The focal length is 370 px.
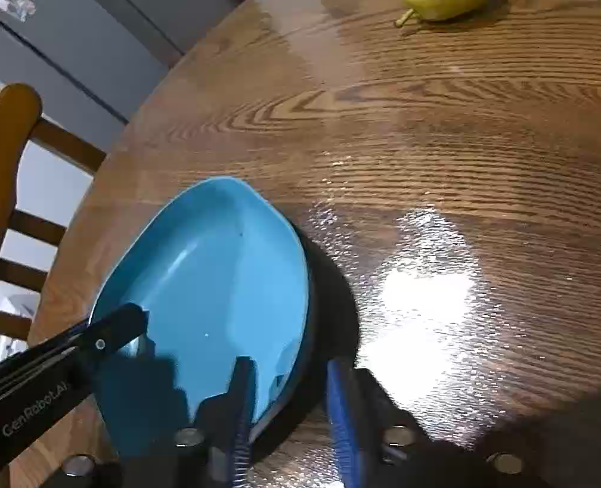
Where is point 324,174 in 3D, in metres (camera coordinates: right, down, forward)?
(0.012, -0.035, 0.181)

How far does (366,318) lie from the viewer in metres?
0.14

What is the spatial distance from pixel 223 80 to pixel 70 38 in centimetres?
90.2

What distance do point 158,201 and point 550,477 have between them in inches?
10.51

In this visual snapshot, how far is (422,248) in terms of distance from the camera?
0.464ft

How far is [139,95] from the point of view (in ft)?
3.32

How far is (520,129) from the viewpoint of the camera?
141 millimetres

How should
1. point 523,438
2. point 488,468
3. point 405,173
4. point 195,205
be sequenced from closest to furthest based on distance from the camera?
point 488,468, point 523,438, point 405,173, point 195,205

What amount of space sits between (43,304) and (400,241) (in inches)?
12.56

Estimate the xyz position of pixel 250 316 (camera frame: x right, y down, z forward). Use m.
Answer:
(-0.022, 0.032, 0.157)

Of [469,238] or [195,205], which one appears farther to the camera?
[195,205]

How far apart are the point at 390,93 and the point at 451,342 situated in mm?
133

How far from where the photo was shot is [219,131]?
244 millimetres

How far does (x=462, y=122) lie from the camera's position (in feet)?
0.51

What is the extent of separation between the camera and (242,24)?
12.56 inches

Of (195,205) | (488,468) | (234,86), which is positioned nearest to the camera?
(488,468)

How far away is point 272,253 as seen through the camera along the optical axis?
6.34 inches

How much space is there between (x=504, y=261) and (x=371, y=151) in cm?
8.3

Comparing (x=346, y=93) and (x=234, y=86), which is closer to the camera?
(x=346, y=93)

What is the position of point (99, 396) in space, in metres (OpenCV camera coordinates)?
(-0.098, 0.073, 0.148)

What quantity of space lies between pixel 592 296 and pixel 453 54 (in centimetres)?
14.9

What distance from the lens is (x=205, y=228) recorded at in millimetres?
190

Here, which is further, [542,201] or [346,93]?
[346,93]
